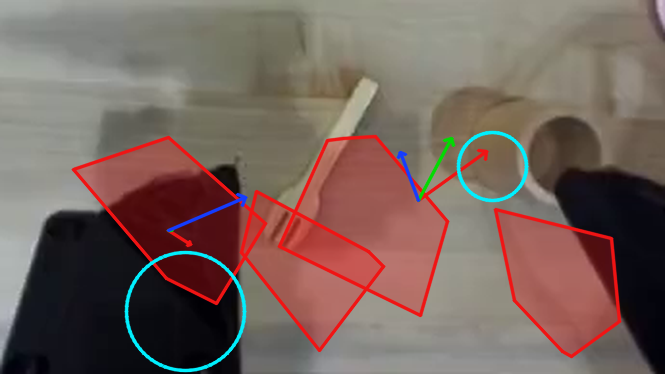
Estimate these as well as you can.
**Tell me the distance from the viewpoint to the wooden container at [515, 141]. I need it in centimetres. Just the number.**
40.5

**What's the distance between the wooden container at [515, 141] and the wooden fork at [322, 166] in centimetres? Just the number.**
11.0

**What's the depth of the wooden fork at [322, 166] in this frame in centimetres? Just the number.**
43.1

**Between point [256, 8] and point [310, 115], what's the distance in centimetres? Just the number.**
7.2

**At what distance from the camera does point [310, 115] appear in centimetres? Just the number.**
42.6

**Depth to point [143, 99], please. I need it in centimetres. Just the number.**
39.8

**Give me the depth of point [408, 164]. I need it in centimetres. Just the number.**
44.7

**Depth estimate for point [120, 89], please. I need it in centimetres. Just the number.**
39.4

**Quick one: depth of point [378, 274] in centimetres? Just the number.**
45.1

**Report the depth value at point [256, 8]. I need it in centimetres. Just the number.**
40.9

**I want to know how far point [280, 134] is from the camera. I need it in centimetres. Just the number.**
42.3

